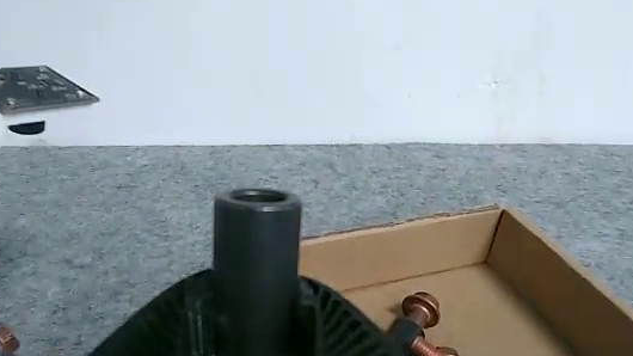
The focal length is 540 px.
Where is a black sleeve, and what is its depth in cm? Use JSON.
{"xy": [258, 249], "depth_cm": 11.1}
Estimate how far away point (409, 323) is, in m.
0.27
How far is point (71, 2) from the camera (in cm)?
41.0
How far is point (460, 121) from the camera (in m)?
0.47
